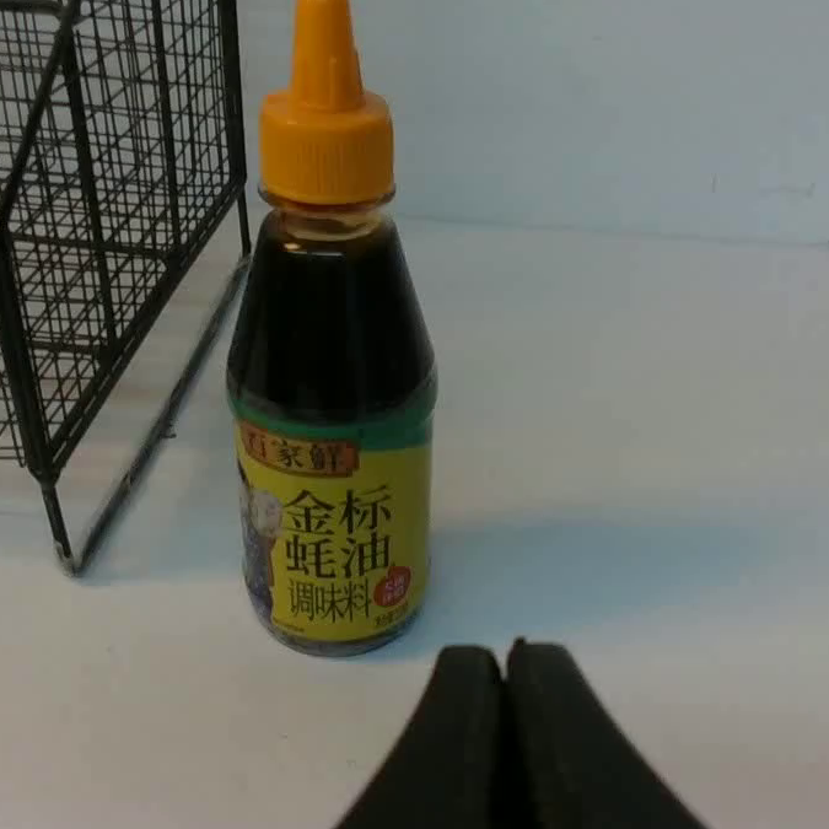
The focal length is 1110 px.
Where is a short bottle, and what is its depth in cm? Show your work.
Pixel: (333, 382)
Edge pixels: (237, 317), (423, 317)
Span in the image = 423 − 237 = 186 px
True span ≈ 5.0 cm
Depth = focal length × true span ÷ span in the image = 1110 × 5.0 ÷ 186 = 29.8 cm
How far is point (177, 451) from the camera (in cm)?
44.5
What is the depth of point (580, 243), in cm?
58.6
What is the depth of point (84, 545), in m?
0.400
